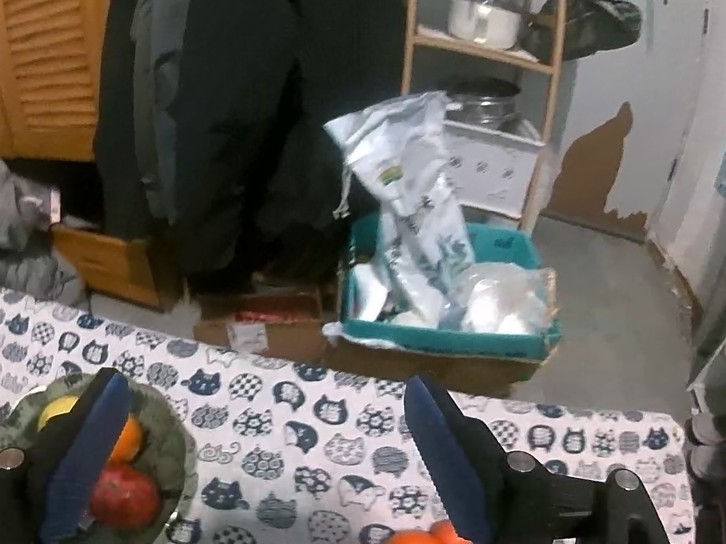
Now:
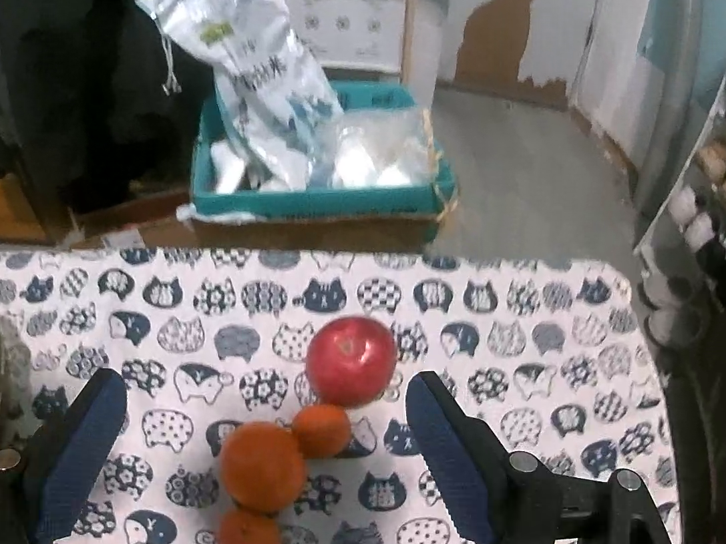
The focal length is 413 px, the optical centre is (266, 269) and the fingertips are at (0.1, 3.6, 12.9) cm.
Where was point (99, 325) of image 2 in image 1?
[276, 432]
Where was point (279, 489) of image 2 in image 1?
out of view
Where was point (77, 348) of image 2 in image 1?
[254, 450]
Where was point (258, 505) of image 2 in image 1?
out of view
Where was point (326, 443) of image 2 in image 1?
out of view
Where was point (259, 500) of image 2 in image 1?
out of view
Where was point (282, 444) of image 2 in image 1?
out of view
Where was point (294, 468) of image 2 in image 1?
out of view
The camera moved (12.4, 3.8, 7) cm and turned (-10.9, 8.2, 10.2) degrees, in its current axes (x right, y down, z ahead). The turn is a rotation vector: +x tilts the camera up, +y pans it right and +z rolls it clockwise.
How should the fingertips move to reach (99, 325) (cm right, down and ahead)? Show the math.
Match in image 1: (276, 432)
Lens distortion: too large to triangulate
Depth by eye ≈ 34.8 cm
Right of the camera ≈ -15.0 cm
Down from the camera ≈ 5.1 cm
Offset = (right, down, depth) − fingertips = (-15.0, 5.1, 34.8) − (0.1, 3.6, 12.9) = (-15.1, 1.5, 21.9) cm
Is that point where the fingertips would close? no
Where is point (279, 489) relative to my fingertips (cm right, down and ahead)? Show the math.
Match in image 1: out of view, so can't triangulate
Depth by eye ≈ 23.9 cm
Right of the camera ≈ 0.8 cm
Down from the camera ≈ 14.2 cm
Offset = (right, down, depth) − fingertips = (0.8, 14.2, 23.9) − (0.1, 3.6, 12.9) = (0.7, 10.6, 11.0) cm
Is that point where the fingertips would close? no
